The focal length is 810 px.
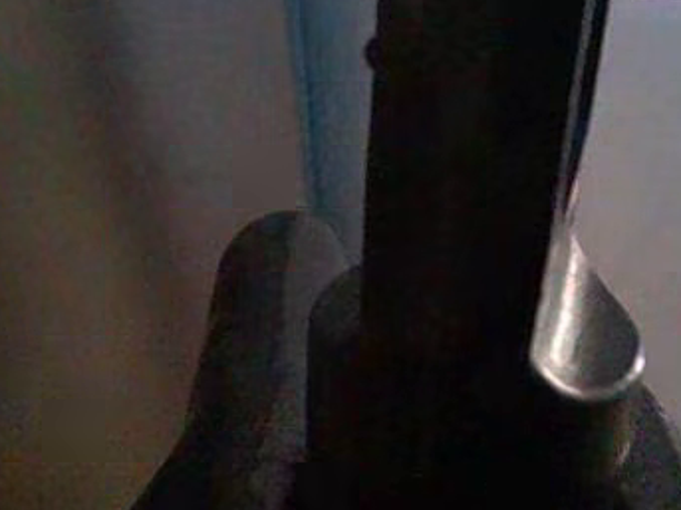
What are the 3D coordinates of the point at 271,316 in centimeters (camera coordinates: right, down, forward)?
(-0.7, 0.6, 8.0)

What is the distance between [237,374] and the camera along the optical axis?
7.3 centimetres

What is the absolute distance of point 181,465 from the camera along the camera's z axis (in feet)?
0.216

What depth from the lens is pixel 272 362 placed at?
0.240ft

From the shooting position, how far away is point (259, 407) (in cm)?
6.8

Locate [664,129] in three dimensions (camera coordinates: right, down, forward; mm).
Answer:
(155, -60, 389)

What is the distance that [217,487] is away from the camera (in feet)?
0.199

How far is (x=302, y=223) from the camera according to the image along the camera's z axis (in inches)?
4.02

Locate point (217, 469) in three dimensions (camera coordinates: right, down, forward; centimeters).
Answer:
(-1.0, 1.7, 6.2)

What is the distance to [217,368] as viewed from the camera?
0.250ft

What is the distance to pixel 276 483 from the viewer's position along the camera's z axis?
0.061 m

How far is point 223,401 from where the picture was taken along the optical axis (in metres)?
0.070
